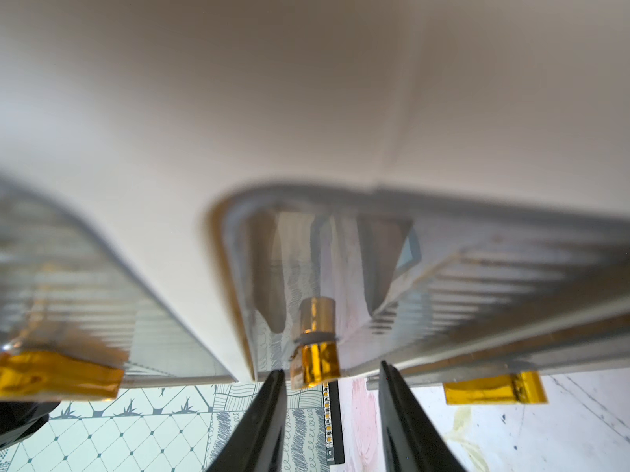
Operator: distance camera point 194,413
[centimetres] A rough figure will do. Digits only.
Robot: 60
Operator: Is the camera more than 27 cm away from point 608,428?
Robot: No.
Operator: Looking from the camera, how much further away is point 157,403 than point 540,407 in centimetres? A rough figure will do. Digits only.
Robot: 46
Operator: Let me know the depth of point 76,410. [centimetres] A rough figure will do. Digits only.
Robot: 58
